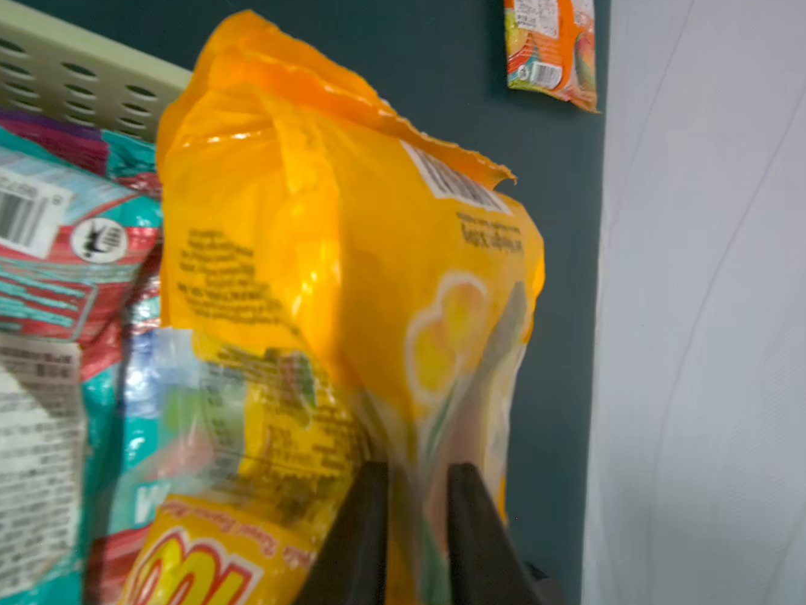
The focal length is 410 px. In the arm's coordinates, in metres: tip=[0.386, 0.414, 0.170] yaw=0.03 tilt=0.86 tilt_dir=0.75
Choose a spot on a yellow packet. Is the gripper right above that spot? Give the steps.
Yellow packet: pixel (331, 226)
Spot straight below the gripper: (219, 372)
Offset right in the image ≈ -0.025 m (as if seen from straight overhead; perspective puts the point's pixel right of the landing spot)
Offset up in the image ≈ 0.054 m
Image right, in the arm's axes = (cos(yaw), sin(yaw)) = (cos(0.03), sin(0.03)) = (1.000, 0.030)
Image up, in the arm's axes = (-sin(yaw), cos(yaw)) = (-0.030, 1.000)
Move = offset right × image right + offset up × image up = -0.025 × (1.000, 0.030) + 0.054 × (-0.030, 1.000) = (-0.027, 0.053) m
Goal = tip + move = (0.386, 0.414) + (-0.027, 0.053) = (0.359, 0.467) m
Distance to move = √((-0.027)² + 0.053²) = 0.059 m
Lined up (within 0.02 m)? 0.059 ≥ 0.02, so no
